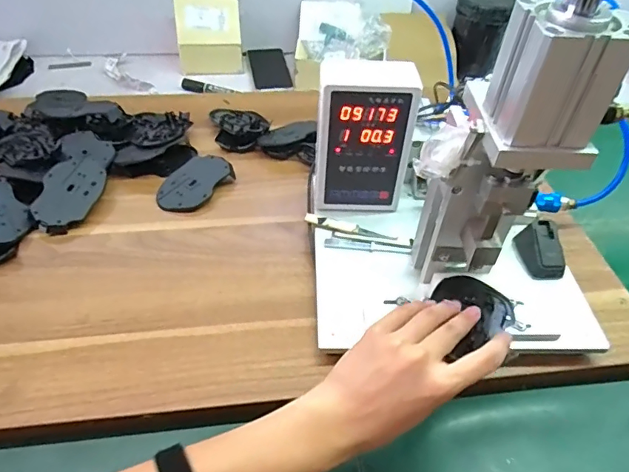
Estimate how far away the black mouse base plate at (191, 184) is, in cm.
67.3
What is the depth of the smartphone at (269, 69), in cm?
98.3
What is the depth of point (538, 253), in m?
0.550
